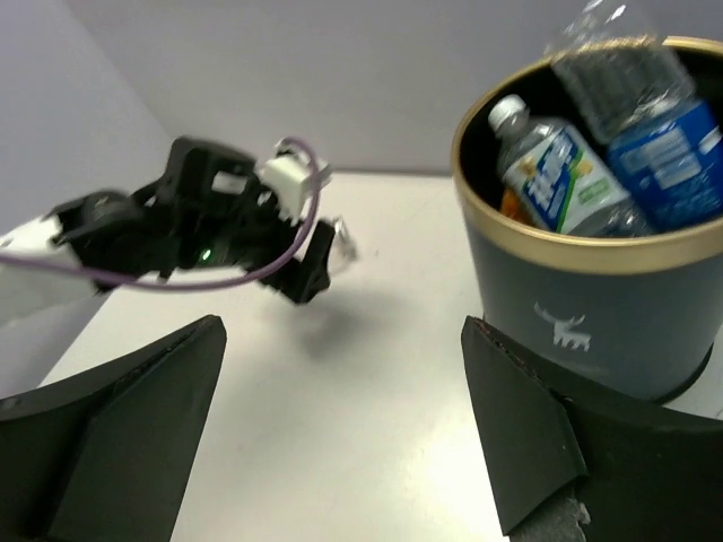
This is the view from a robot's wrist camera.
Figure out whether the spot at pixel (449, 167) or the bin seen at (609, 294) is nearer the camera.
The bin seen at (609, 294)
